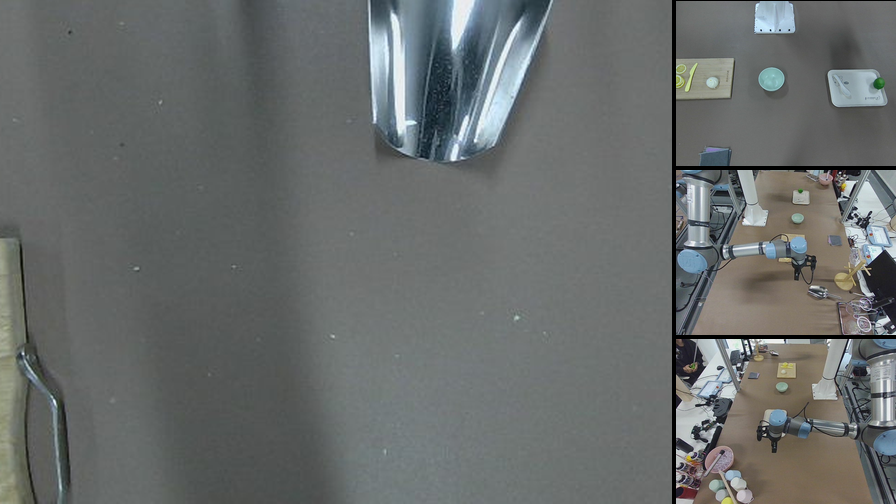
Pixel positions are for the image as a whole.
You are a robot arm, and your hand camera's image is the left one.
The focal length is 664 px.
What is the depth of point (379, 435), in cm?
37.1
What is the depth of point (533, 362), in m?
0.370
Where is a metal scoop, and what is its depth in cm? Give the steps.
Pixel: (461, 17)
Opposite edges: (368, 0), (553, 0)
Apparent span = 553 - 368 = 185 px
Real span ≈ 9.6 cm
Distance = focal length · real span / apparent span = 664 · 9.6 / 185 = 34.5 cm
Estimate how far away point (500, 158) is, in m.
0.376
